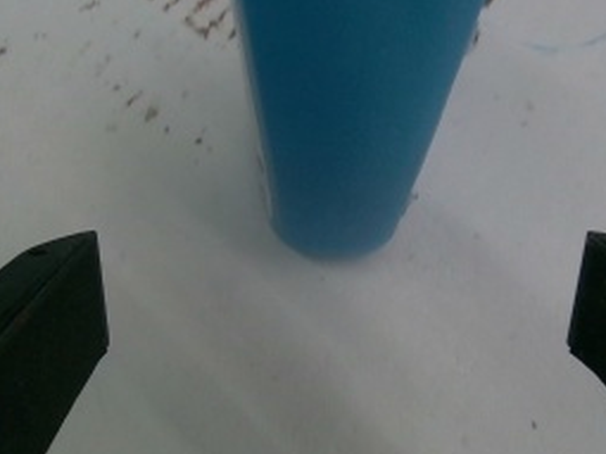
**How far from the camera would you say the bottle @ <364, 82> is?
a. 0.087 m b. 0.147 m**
a

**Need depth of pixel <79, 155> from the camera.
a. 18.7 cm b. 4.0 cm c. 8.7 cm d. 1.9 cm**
a

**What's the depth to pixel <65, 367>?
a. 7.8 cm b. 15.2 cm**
a

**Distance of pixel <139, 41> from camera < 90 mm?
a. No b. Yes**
a

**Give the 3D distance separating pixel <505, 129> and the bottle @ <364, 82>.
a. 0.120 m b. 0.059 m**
a

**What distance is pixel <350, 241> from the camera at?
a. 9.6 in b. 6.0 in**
b

